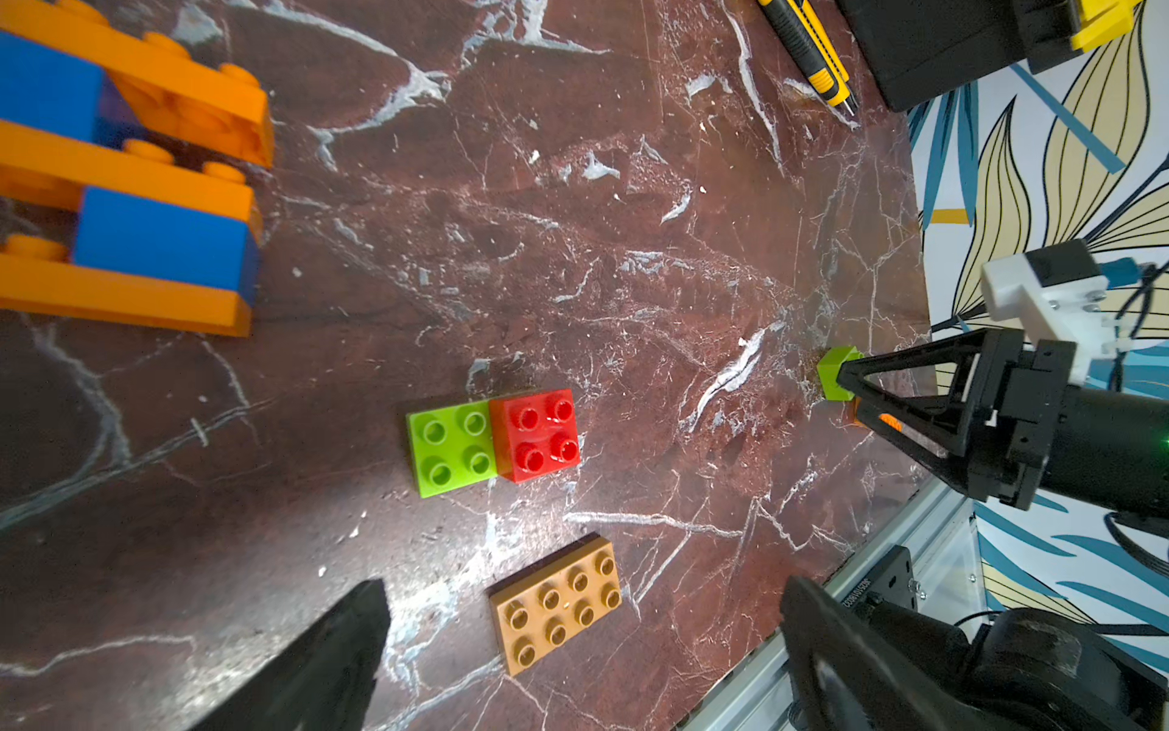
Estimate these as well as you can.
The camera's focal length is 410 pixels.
how far the orange-and-blue assembly at (126, 189) from the lime-green square at (450, 449)
Roughly is fine.
=> 0.12 metres
What would you say the width of the red square at (536, 434) is? Roughly is fine.
=> 0.04 metres
What's the camera's distance to the lime-green square at (450, 449)? Roughly is fine.
=> 0.17 metres
Between the red square at (536, 434) and the orange-and-blue assembly at (126, 189), which is nearer the lens?
=> The orange-and-blue assembly
